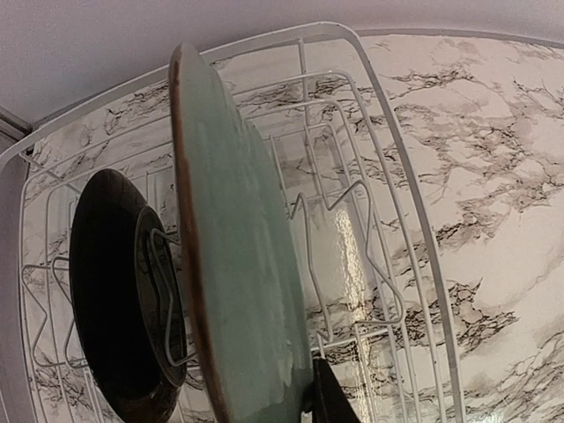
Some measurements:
[request] Please determine how far apart the spot at pixel column 441, row 209 and the dark plate near column 110, row 300 are. Tell me briefly.
[reply] Roughly 0.247 m in a straight line.
[request] How far is the spot at pixel column 142, row 36 from the spot at pixel column 391, row 330? Tell me briefly.
[reply] Roughly 0.392 m.
[request] Is it more than 0.23 m from the camera to the dark plate near column 110, row 300? True or false?
[reply] false
[request] Taking the spot at pixel column 497, row 201 as the closer one, how much farther is the spot at pixel column 142, row 36? Tell me briefly.
[reply] By about 0.039 m.
